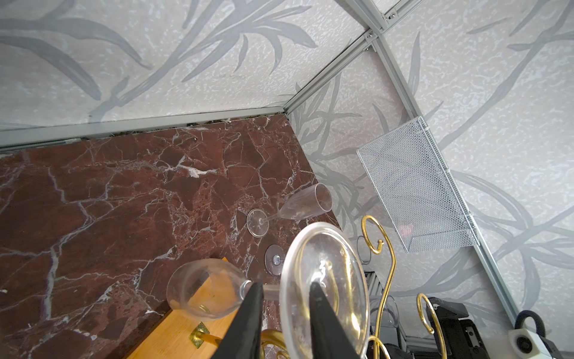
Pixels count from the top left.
I'd like the distance from the camera to the surface at <362, 112>. ~69.2 cm
which is nearer, the surface at <415, 27> or the surface at <113, 302> the surface at <113, 302>
Can you estimate how far the surface at <113, 302> is from the surface at <362, 112>? ~75.4 cm
Checking: how far is the surface at <353, 51> from my camera right now? ~63.2 cm
Depth estimate for the surface at <131, 55>, please. ~29.3 cm
How far off is the surface at <213, 100> from whoever took this picture? ~51.5 cm
